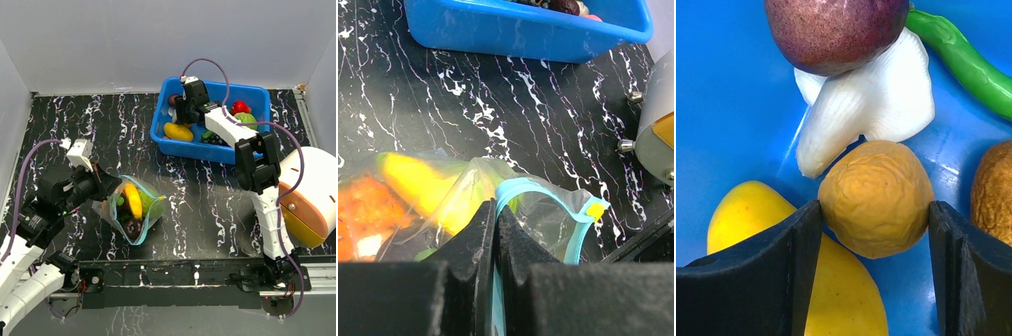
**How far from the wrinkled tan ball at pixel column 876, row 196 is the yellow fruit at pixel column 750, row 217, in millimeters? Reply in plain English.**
Roughly 66 millimetres in a straight line.

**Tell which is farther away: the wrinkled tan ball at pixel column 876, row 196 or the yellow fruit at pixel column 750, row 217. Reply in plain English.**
The yellow fruit is more distant.

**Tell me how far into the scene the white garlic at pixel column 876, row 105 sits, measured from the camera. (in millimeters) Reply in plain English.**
158 millimetres, roughly.

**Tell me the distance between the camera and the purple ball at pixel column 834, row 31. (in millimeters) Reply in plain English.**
Approximately 113 millimetres.

